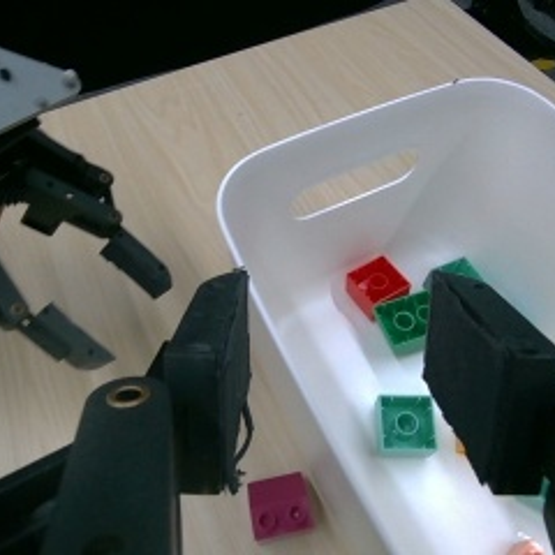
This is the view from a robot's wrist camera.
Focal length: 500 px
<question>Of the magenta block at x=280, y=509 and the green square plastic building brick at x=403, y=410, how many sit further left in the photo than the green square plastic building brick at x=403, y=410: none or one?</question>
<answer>One.</answer>
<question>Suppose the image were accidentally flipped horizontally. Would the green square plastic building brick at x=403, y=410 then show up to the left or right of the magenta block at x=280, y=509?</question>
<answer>Left.</answer>
